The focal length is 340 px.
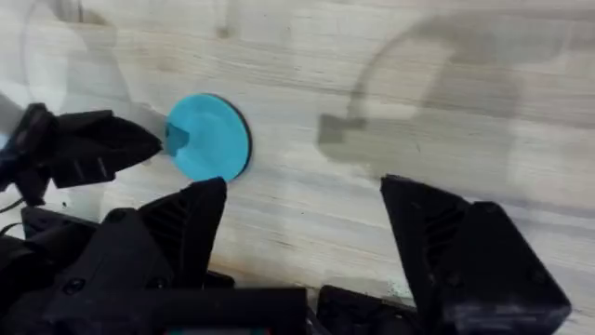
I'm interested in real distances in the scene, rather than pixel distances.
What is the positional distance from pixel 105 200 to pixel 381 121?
1.361 feet

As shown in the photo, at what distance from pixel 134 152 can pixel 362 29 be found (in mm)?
269

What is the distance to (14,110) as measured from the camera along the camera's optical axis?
33.0 cm

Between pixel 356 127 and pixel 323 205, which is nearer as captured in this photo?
pixel 356 127

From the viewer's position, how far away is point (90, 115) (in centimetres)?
37.6

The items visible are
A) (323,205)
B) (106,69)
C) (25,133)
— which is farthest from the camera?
(106,69)

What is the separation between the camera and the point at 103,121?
0.375m

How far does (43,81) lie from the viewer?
1.556ft

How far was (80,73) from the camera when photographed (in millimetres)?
454

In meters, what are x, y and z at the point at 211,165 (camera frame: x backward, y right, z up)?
(-0.431, -0.114, -0.003)

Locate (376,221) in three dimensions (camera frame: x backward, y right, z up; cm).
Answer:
(-39.9, 8.8, -7.0)

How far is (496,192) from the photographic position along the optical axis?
0.354 meters

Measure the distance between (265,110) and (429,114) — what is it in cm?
18.0

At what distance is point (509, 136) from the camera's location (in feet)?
1.104

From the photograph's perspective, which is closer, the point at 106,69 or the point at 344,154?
the point at 344,154

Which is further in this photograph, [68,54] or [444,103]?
[68,54]

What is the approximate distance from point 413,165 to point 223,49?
250mm

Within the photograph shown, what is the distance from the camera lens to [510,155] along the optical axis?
13.42 inches

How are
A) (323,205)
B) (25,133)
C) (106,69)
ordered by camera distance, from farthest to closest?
1. (106,69)
2. (323,205)
3. (25,133)

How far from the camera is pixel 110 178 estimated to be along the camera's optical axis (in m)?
0.348

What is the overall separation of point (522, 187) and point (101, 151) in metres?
0.422

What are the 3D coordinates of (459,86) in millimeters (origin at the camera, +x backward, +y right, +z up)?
(-336, 156, 76)

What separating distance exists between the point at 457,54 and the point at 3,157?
1.408 ft
